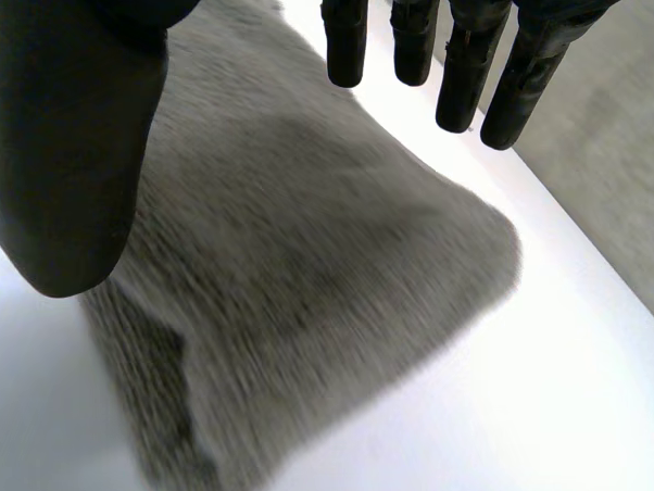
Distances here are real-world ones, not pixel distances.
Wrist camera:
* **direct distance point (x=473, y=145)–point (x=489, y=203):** 107 millimetres
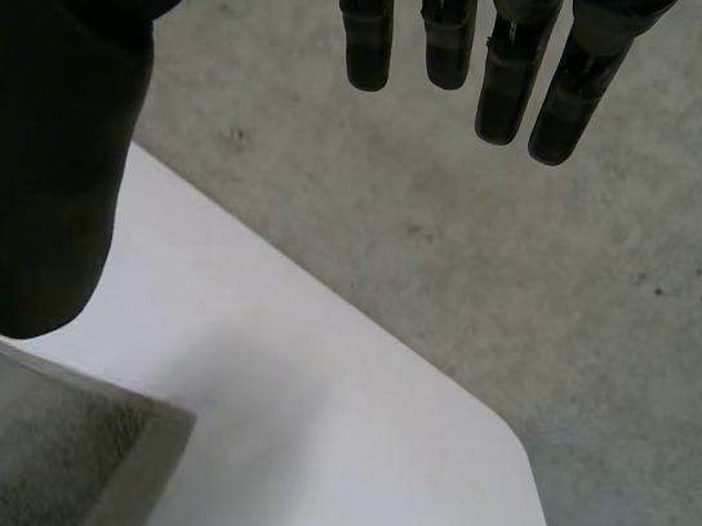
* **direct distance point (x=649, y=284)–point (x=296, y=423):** 383 millimetres
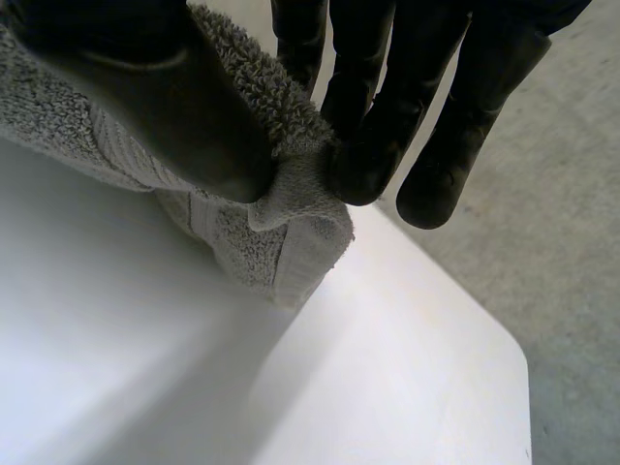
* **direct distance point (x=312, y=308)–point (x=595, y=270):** 459 millimetres
